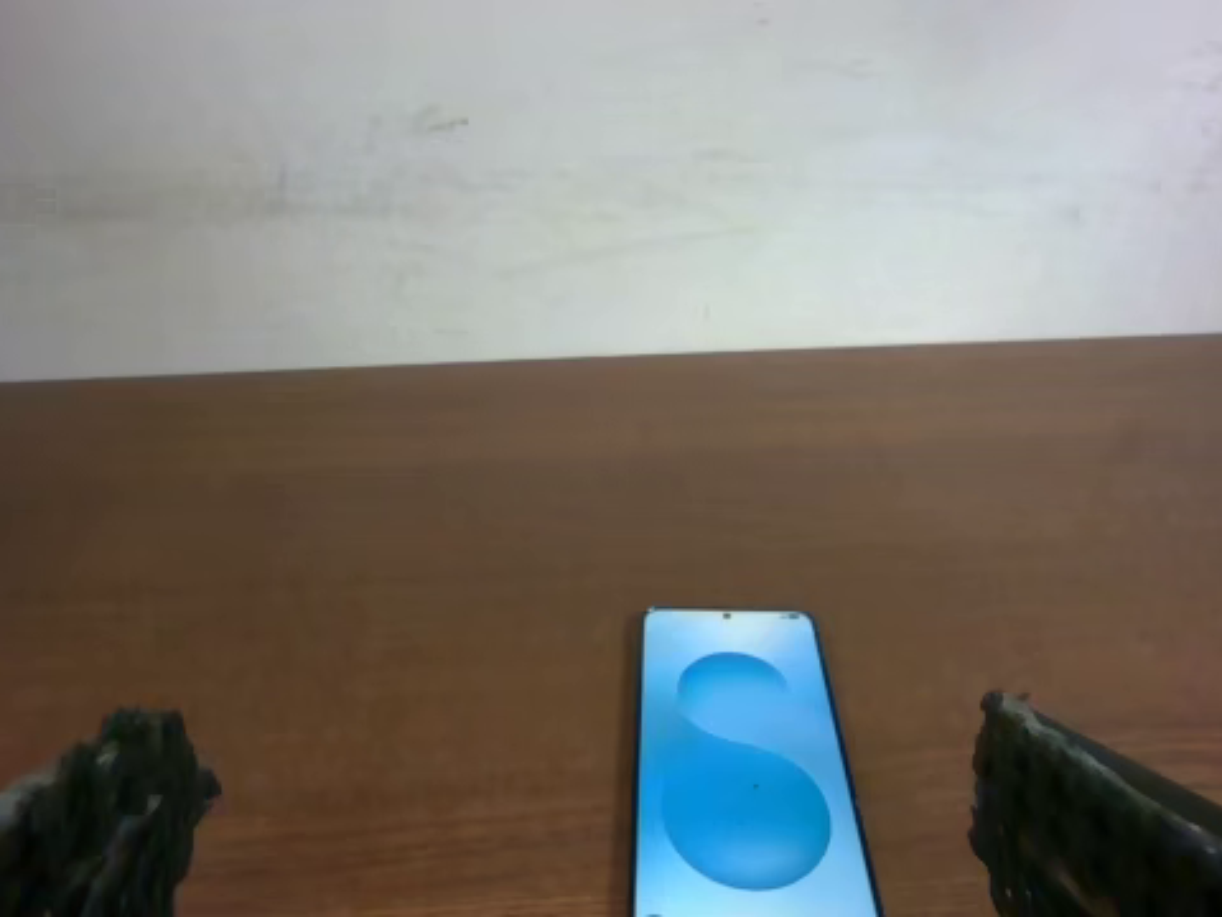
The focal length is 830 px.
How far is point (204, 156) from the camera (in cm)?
54.0
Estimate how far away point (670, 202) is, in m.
0.57
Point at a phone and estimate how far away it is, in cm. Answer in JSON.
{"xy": [752, 849], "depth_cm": 26.4}
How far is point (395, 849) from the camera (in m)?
0.27
